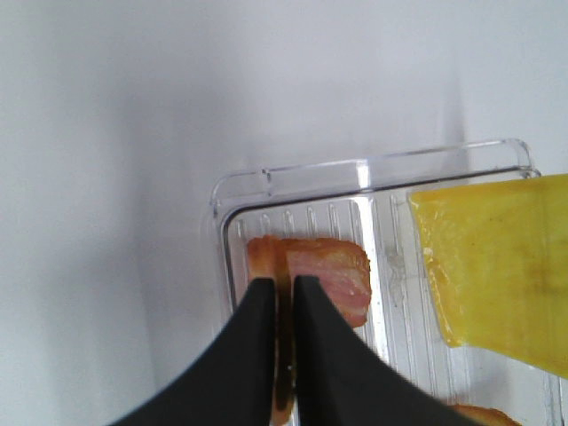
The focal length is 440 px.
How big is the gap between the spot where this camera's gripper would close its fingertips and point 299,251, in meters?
0.075

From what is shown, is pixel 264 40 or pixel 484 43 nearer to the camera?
pixel 264 40

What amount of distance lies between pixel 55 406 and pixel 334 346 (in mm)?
143

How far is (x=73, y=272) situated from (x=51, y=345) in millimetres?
29

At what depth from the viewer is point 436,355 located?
0.225 m

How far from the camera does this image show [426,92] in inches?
8.69

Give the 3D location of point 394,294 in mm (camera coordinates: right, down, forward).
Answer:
(55, 50, 217)

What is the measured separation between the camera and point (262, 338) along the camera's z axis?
92mm

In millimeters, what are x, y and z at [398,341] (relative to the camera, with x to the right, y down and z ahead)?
(58, 73, 218)

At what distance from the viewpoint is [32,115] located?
0.168 metres

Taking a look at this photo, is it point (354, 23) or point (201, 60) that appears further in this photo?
point (354, 23)

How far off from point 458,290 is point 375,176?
0.068 m

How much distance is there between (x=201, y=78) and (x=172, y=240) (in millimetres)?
70

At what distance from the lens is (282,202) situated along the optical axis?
0.198 meters

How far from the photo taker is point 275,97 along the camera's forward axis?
7.76 inches

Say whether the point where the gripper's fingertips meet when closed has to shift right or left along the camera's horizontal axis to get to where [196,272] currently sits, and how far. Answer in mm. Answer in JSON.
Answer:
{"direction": "left", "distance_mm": 37}

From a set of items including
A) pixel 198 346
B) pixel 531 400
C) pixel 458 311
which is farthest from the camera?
pixel 531 400

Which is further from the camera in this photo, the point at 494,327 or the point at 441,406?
the point at 494,327

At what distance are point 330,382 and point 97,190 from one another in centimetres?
13.5

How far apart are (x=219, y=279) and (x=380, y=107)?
111 millimetres

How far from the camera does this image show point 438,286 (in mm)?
218

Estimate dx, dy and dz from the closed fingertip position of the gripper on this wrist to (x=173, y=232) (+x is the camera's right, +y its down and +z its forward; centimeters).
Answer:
(-4.6, -1.5, 6.4)

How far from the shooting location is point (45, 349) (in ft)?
0.560

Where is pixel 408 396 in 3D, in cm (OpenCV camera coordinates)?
(1.9, 3.1, 6.6)

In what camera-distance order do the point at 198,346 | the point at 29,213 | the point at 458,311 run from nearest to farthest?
the point at 29,213, the point at 198,346, the point at 458,311

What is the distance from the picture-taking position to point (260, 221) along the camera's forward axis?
0.196 m

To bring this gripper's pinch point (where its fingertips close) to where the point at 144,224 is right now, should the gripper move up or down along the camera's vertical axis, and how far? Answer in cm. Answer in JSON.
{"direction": "up", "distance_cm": 1.9}
